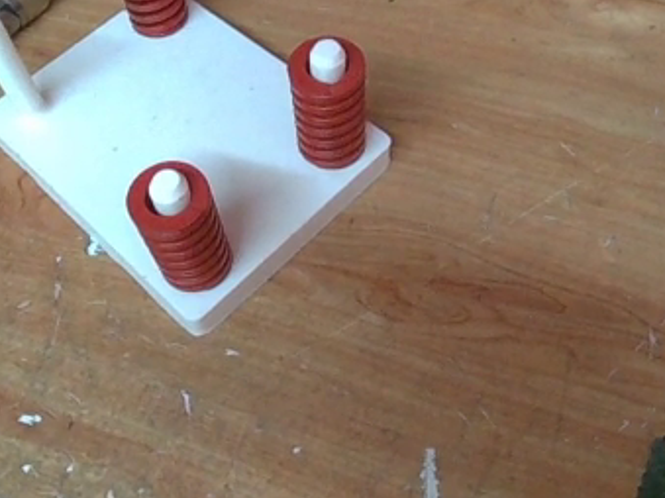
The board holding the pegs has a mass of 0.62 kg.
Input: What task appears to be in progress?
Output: Rings appear to be being stacked onto or removed from upright pegs.
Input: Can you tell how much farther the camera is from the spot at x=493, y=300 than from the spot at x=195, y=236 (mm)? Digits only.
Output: 48
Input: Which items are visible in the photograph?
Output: White pegged board, red rings, wooden surface
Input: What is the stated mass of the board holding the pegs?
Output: 0.62 kg
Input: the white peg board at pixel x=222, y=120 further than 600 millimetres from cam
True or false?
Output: False
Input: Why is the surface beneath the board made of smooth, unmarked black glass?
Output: It is not; it is scuffed brown wood.
